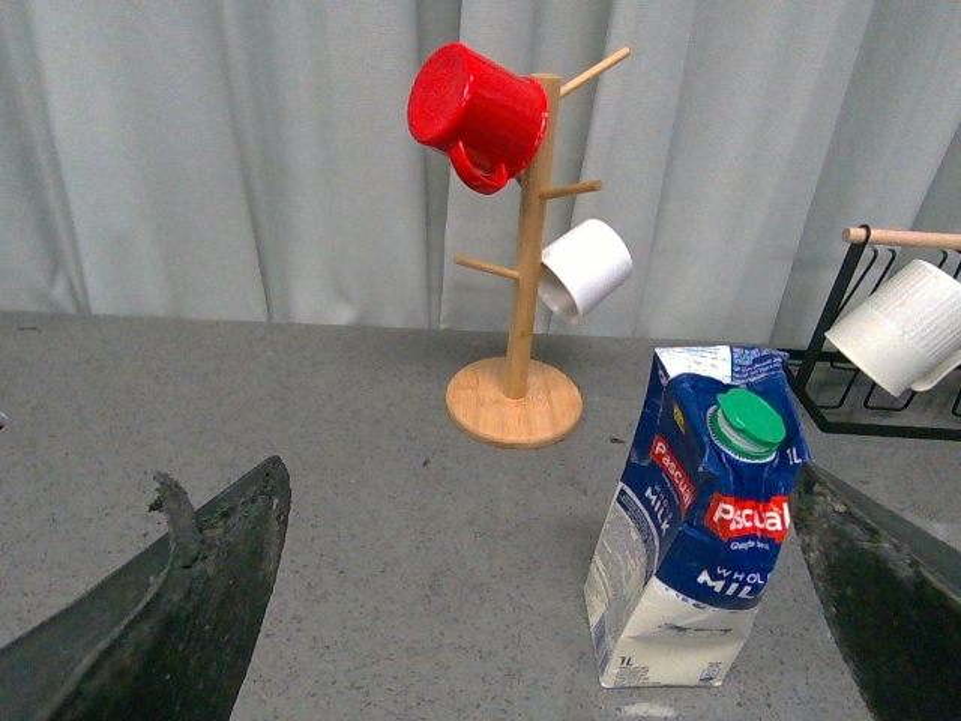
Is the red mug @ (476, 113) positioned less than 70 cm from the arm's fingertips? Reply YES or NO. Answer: YES
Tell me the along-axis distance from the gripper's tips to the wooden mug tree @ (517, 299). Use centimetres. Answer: 39.6
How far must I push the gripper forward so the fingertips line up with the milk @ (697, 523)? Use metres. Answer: 0.118
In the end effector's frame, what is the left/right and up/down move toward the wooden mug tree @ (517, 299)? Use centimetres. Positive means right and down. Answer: [2.4, 13.5]
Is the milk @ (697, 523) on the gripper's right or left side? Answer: right
